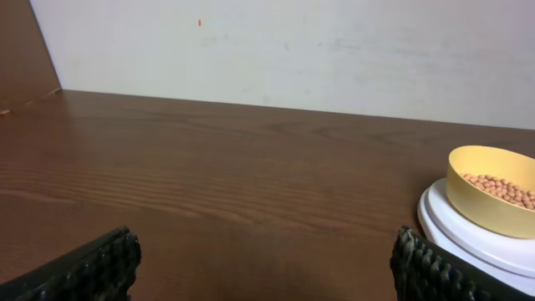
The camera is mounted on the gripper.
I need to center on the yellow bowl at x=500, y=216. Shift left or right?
right
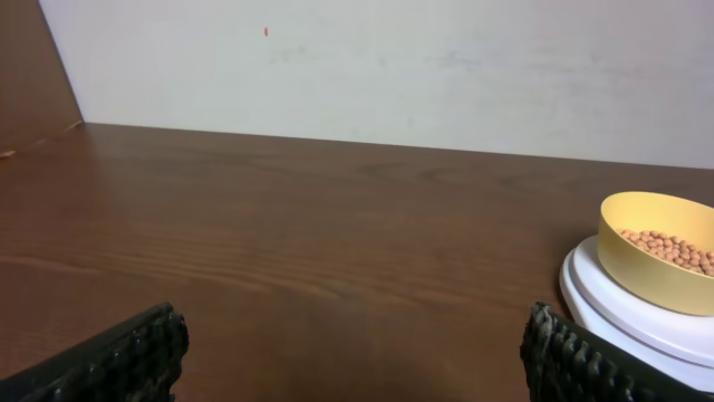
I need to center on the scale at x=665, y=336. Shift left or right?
right
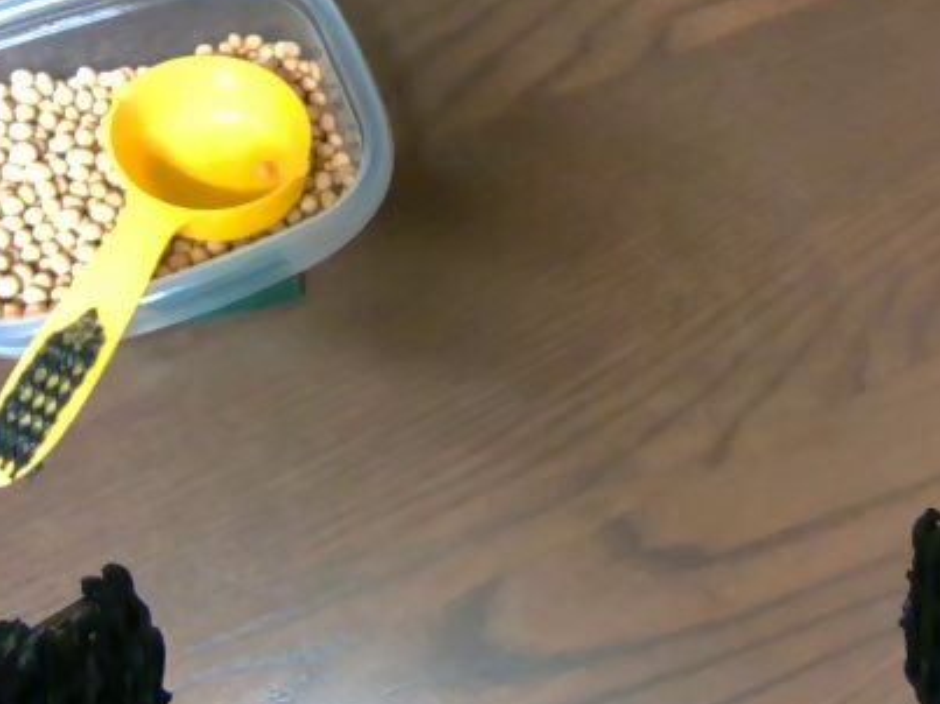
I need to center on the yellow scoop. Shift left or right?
left
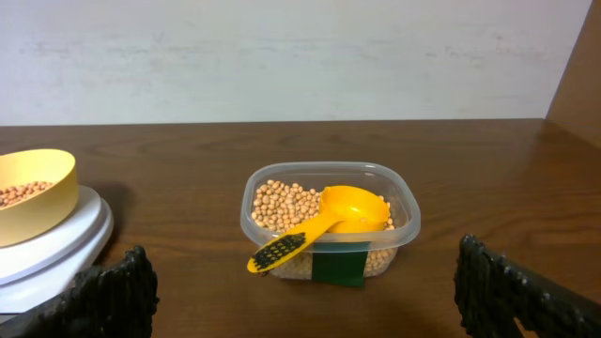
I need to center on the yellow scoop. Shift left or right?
right
